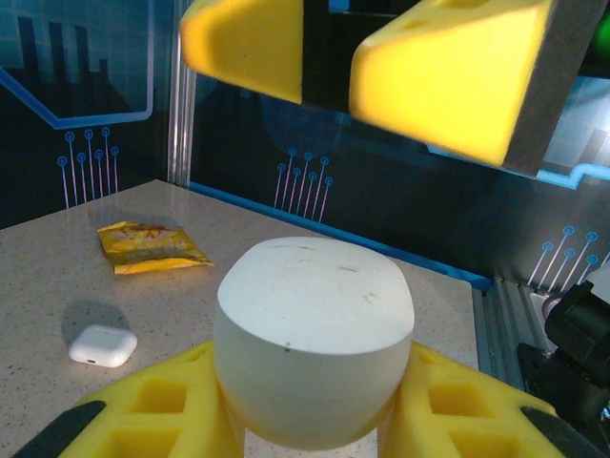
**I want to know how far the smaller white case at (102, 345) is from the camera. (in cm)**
36.9 centimeters, roughly.

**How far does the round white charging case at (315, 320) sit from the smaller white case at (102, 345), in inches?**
Close to 15.1 inches.

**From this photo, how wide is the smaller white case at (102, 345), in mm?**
I'd put it at 40 millimeters.

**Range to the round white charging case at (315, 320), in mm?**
The depth is 62 millimeters.

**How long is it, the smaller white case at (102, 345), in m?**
I'd say 0.056 meters.

